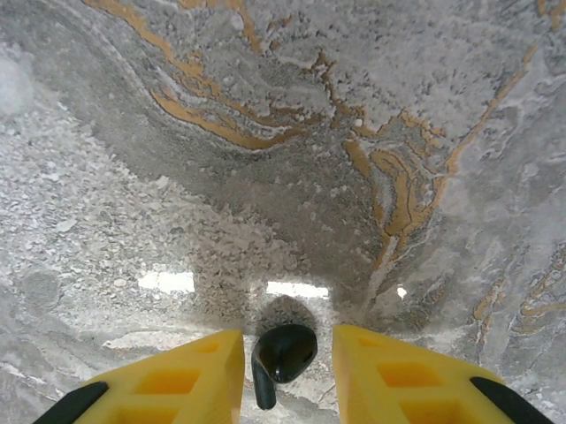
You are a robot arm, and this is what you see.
The photo places the black earbud at (285, 352) at a depth of 9 centimetres.
As far as I can tell, pixel (416, 55) is 7 centimetres from the camera.
Pixel (343, 185) sits 8 centimetres from the camera.
The black earbud at (285, 352) and pixel (123, 231) sit about 5 centimetres from each other.
Looking through the camera, pixel (157, 249) is about 9 centimetres away.
From where the picture was taken, pixel (312, 144) is about 8 centimetres away.
The photo places pixel (489, 310) at a depth of 9 centimetres.
